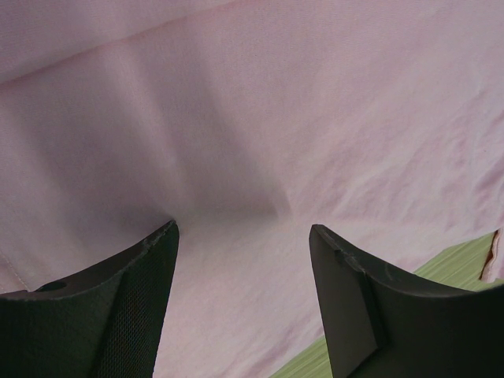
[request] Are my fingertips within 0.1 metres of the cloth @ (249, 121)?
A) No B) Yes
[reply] B) Yes
